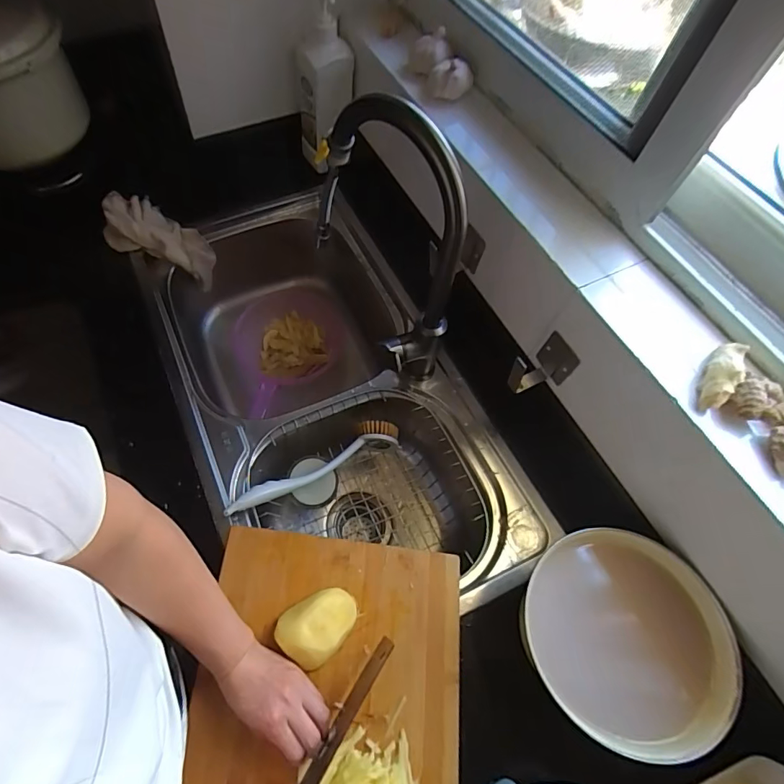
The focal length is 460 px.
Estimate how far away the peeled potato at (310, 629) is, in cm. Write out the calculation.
Edge pixels: (285, 655), (348, 592)
Actual size: about 9.9 cm
Apparent size = sqrt((348 - 285)^2 + (655 - 592)^2) = 89 px
Depth = focal length * actual size / apparent size = 460 * 9.9 / 89 = 51.2 cm
